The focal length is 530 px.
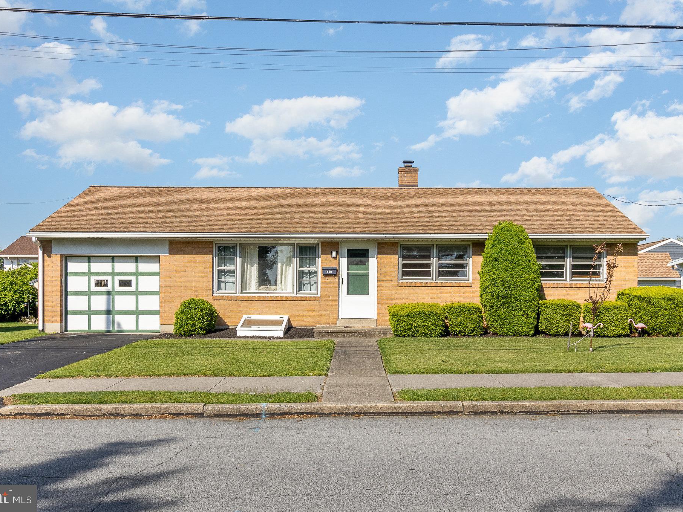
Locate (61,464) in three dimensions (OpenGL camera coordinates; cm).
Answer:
(-276, -205, -520)

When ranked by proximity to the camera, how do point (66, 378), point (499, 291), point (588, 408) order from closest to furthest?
point (588, 408), point (66, 378), point (499, 291)

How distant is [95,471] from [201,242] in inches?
430

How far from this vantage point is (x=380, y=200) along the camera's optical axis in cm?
1785

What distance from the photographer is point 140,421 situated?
6946mm

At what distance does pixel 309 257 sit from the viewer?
51.4ft

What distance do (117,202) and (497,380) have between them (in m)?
13.6

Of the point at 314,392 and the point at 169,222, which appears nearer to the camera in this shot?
the point at 314,392

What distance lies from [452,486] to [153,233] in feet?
40.7

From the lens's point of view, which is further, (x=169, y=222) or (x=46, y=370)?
(x=169, y=222)

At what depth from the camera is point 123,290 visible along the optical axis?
15603 mm

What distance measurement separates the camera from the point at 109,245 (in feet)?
50.7

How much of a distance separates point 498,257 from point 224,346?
24.7 feet

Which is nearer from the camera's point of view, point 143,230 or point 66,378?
point 66,378

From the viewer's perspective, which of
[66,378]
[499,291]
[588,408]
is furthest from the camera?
[499,291]

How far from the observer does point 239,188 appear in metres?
18.9

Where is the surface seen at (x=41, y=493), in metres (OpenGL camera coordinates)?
(-2.55, -2.02, -4.49)

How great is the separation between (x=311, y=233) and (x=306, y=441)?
9561 mm

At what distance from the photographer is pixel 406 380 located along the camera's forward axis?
877 cm

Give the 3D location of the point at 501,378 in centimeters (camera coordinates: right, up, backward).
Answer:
(269, -206, -891)

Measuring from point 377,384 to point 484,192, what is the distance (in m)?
11.8

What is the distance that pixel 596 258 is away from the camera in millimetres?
14676

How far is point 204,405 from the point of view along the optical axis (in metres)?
7.33
